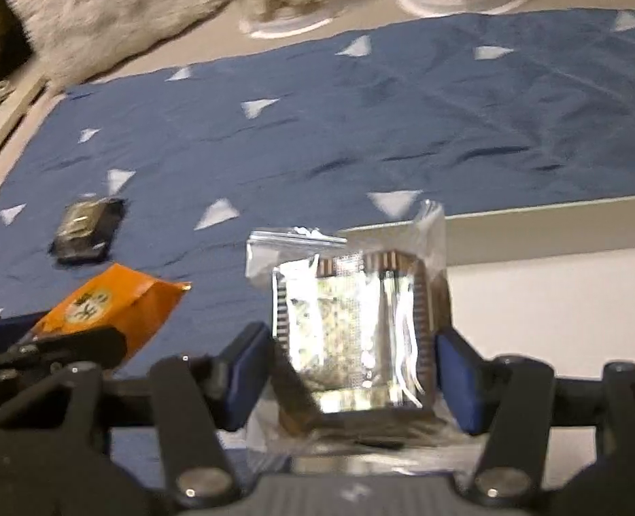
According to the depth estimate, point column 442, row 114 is 0.46 m from the camera.
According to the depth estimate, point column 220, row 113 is 0.59 m from the camera.
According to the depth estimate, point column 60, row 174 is 0.61 m from the camera.
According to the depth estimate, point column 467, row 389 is 0.10 m from the camera.
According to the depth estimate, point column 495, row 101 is 0.45 m from the camera.
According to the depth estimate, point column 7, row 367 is 0.14 m from the camera.
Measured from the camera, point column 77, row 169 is 0.60 m away.
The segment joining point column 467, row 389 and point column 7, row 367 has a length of 0.14 m.
